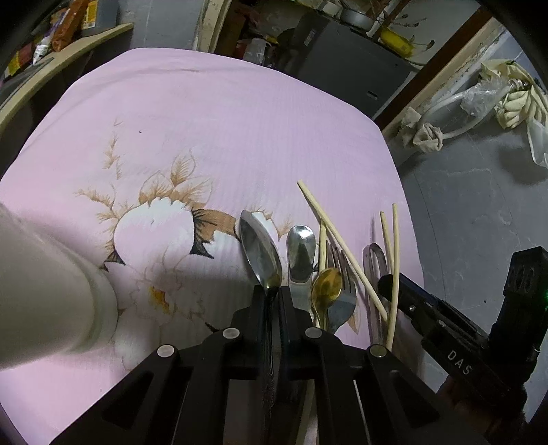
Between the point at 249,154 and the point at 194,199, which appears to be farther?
the point at 249,154

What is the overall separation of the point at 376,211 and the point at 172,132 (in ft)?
0.676

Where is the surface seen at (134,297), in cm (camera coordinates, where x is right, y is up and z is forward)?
(-7.6, -3.3, 9.7)

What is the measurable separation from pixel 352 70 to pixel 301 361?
1.071m

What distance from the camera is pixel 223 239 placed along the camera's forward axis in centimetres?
12.5

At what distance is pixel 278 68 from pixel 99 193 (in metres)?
1.425

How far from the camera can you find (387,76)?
0.666 meters

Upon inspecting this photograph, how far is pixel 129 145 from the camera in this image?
12.2 centimetres

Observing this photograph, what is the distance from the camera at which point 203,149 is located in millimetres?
145

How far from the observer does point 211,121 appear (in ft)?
0.516

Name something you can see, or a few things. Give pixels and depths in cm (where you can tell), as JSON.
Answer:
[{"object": "steel handle", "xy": [301, 251], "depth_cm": 13.8}, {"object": "small gold spoon", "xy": [327, 283], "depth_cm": 12.4}, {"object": "large steel spoon", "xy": [260, 251], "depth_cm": 12.5}, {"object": "pink flowered cloth", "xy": [222, 137], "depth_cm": 15.6}, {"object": "fork", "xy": [344, 306], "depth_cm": 12.4}, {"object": "pale cylindrical holder", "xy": [40, 290]}]

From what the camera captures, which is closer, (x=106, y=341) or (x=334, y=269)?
(x=106, y=341)

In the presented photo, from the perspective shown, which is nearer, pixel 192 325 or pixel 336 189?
pixel 192 325

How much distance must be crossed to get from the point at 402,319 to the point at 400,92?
82.8 cm

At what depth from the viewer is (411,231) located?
21.9cm

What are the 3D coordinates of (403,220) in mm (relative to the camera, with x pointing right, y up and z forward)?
(160, 22, 219)

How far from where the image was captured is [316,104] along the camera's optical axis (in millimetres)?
237

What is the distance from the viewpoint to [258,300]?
103mm
